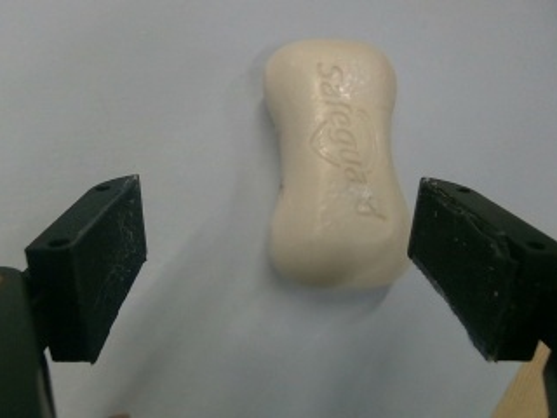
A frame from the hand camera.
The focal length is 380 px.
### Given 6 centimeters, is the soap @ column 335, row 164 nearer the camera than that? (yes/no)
No

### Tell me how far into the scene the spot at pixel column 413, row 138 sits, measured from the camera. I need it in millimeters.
Approx. 171 millimeters

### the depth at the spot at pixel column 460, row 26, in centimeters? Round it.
Approx. 19 centimeters

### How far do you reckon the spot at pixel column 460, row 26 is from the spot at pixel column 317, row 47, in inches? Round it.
Approx. 4 inches

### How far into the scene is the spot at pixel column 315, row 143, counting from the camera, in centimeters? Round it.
Approx. 13 centimeters

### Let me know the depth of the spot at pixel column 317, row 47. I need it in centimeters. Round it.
Approx. 14 centimeters

